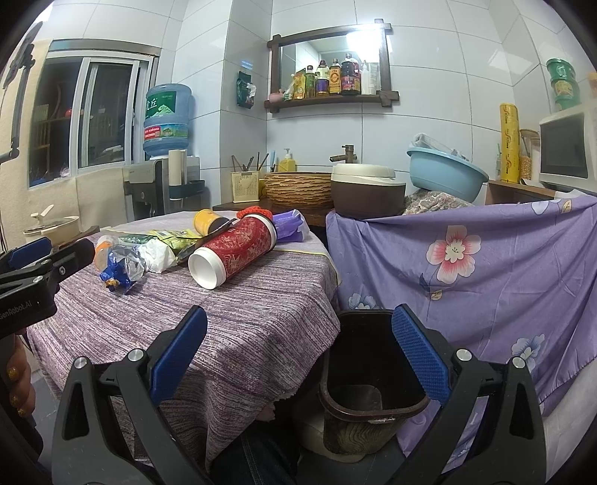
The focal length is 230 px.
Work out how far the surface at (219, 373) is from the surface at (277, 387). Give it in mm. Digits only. 121
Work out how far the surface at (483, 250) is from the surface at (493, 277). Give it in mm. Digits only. 71
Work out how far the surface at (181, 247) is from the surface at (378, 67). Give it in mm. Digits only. 1215
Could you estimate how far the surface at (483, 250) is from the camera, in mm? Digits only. 422
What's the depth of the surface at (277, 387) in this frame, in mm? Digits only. 285
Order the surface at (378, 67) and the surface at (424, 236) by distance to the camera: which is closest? surface at (424, 236)
